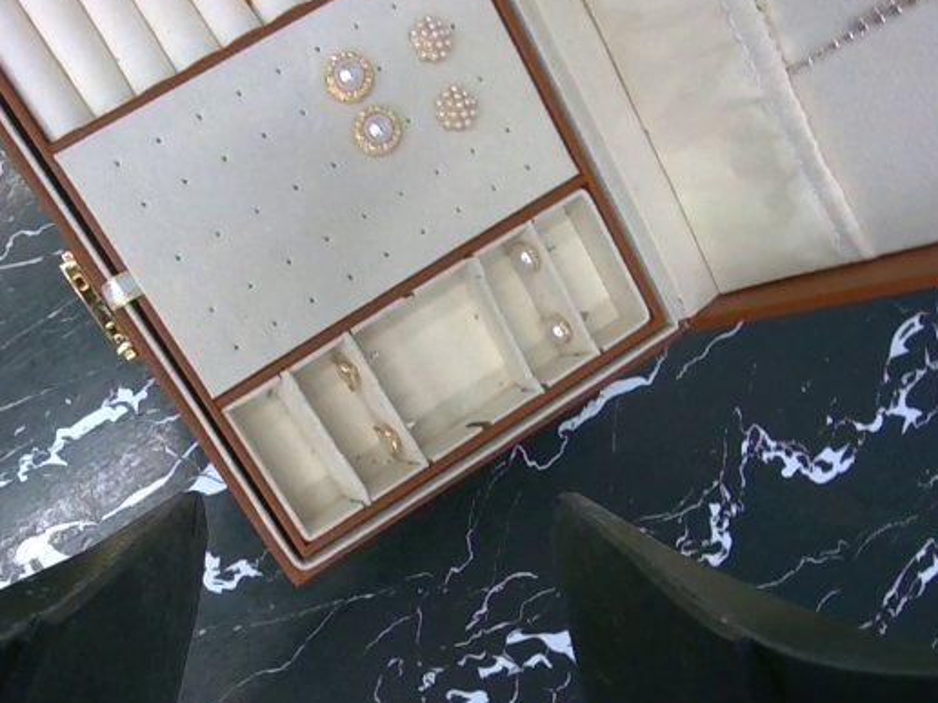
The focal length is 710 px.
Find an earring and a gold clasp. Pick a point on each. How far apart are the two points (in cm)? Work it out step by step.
Earring: pixel (348, 73), depth ≈ 22.7 cm
Gold clasp: pixel (73, 271), depth ≈ 23.5 cm
Difference in the image plane ≈ 11.0 cm
Depth difference = 23.5 - 22.7 = 0.8 cm
Distance = √(difference in the image plane² + depth difference²) = √(11.0² + 0.8²) = 11.0 cm
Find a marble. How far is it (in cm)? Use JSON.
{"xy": [397, 698], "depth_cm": 32.3}
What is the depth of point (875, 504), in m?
0.363
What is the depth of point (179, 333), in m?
0.225
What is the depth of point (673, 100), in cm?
23.6
